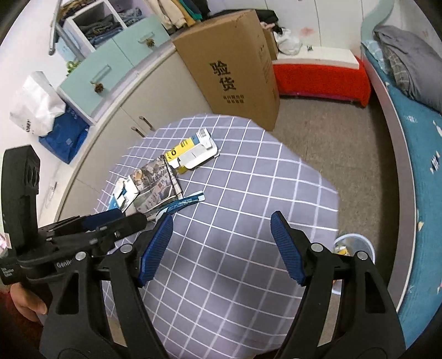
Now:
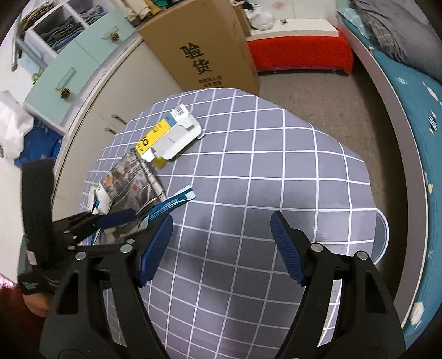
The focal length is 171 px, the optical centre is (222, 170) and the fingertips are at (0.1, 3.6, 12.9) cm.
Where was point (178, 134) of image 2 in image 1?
[199, 151]
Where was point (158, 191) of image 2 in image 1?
[177, 191]
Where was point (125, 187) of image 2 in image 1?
[151, 183]
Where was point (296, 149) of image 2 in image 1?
[283, 177]
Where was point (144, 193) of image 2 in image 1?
[166, 191]
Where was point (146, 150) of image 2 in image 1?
[173, 158]
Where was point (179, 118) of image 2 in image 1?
[202, 140]
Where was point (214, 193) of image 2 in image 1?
[219, 199]
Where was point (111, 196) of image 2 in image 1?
[138, 188]
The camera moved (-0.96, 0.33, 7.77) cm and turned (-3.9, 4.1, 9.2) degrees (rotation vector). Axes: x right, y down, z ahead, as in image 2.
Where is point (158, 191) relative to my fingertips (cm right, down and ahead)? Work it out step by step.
Same point in image 1: (177, 191)
Lens distortion: small
Corrected for the turn = (177, 191) rotated by (3.9, -4.1, -9.2) degrees = (167, 188)
Shift in x = 167 - 158 = 9 px, too small to triangulate
Estimated depth ≈ 22.2 cm
Right of the camera ≈ -8.8 cm
Down from the camera ≈ 3.0 cm
From the fingertips = (right, down, depth) - fingertips = (-8.8, 3.0, 22.2) - (0.1, 3.6, 12.9) = (-8.9, -0.6, 9.3) cm
Is that point where the fingertips would close? no
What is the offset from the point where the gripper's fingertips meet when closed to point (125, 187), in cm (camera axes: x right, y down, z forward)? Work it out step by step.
Same point in image 1: (151, 183)
Lens distortion: too large to triangulate
Estimated depth ≈ 22.8 cm
Right of the camera ≈ -14.7 cm
Down from the camera ≈ 2.7 cm
From the fingertips = (right, down, depth) - fingertips = (-14.7, 2.7, 22.8) - (0.1, 3.6, 12.9) = (-14.8, -0.9, 9.9) cm
Is that point where the fingertips would close? no
